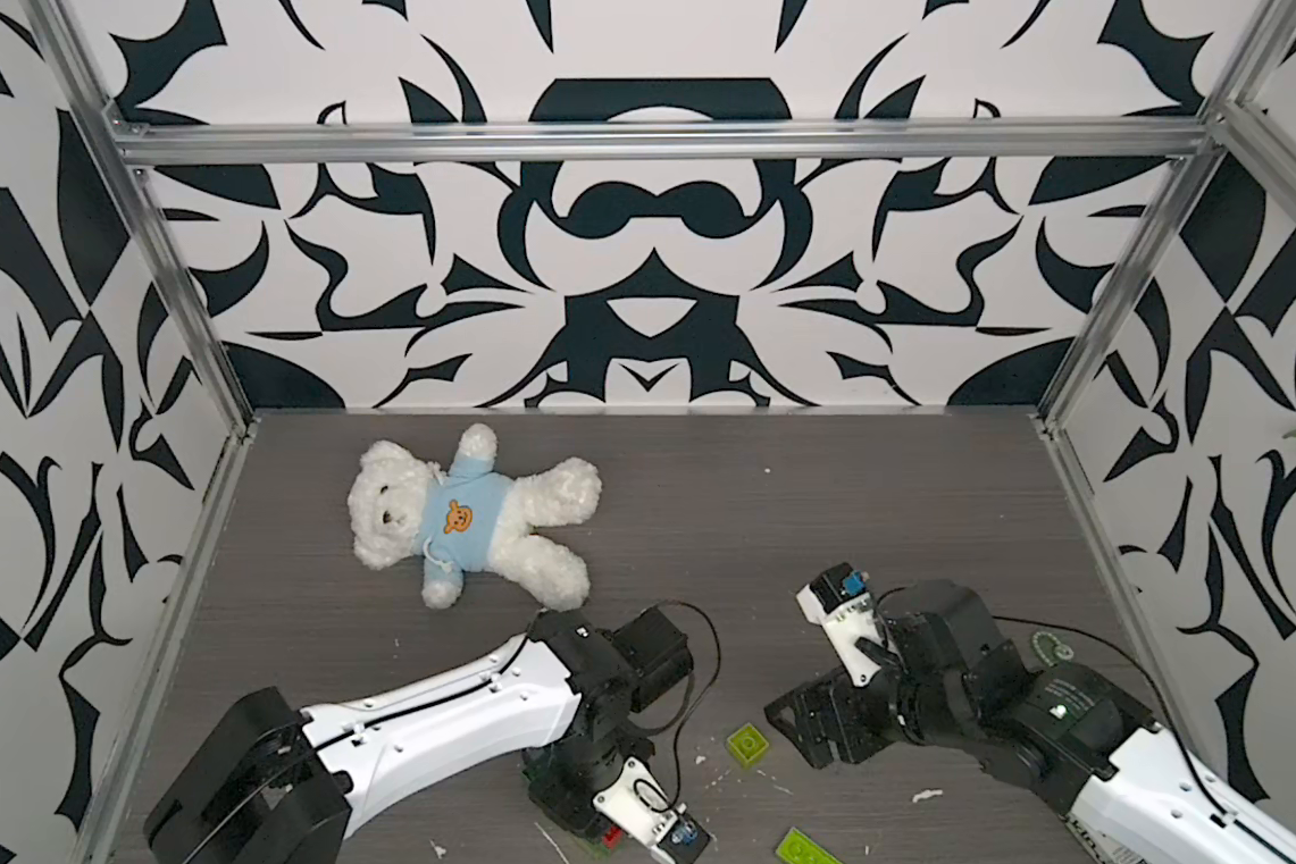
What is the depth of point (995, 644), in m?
0.580
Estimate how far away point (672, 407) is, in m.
1.264
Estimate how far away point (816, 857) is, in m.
0.844
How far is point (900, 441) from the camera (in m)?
1.255
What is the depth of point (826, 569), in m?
0.687
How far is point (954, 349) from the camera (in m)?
1.200
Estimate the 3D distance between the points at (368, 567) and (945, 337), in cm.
82.7
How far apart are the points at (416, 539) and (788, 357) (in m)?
0.576
